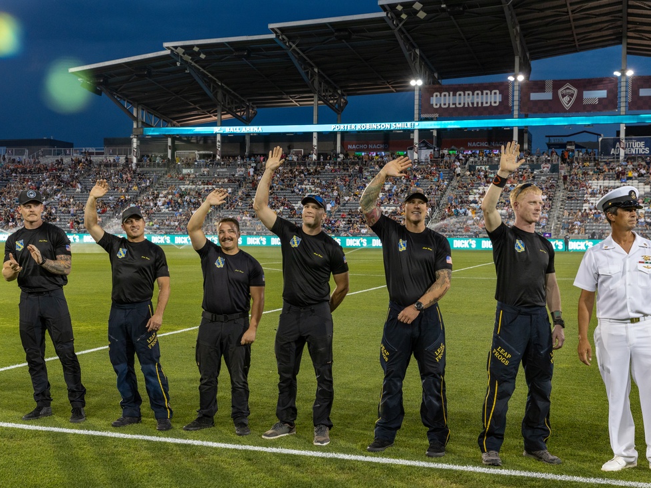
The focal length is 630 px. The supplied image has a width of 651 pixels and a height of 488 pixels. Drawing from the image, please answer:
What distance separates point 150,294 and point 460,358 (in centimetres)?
543

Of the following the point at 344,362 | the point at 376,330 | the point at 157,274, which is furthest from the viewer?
the point at 376,330

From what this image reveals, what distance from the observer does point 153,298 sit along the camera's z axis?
17580 mm

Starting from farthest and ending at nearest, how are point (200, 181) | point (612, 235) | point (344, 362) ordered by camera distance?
point (200, 181) → point (344, 362) → point (612, 235)

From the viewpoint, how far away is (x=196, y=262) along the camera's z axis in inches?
1198

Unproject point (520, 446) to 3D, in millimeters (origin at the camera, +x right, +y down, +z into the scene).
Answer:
(1932, 2001, 6227)

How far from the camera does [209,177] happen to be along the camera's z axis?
5926cm

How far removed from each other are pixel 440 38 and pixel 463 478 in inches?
1868

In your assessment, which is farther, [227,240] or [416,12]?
[416,12]

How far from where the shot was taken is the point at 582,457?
589cm

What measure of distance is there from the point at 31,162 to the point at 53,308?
229 feet

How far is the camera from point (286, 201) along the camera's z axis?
52012 millimetres

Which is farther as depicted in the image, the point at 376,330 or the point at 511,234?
the point at 376,330

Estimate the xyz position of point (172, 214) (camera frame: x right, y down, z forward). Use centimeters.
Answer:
(-1256, -243, 5186)

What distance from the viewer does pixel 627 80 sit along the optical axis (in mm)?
49912

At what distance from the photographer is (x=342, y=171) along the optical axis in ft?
182

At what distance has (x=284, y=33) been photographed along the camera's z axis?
160ft

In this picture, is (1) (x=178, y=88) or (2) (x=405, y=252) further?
(1) (x=178, y=88)

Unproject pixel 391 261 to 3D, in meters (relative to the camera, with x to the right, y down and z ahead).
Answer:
(0.66, 0.18, 6.31)

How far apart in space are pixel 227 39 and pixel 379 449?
48084mm

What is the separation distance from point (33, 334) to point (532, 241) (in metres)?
5.42

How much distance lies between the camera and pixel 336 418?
7121 millimetres

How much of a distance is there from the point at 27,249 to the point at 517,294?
5234 mm
